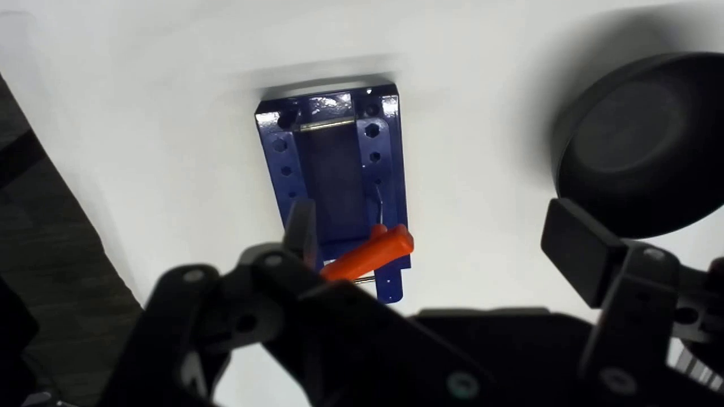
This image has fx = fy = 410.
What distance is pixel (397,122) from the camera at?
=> approximately 32.6 cm
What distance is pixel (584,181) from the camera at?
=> approximately 38.7 cm
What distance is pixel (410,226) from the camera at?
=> approximately 41.6 cm
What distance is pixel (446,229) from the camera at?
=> approximately 41.7 cm
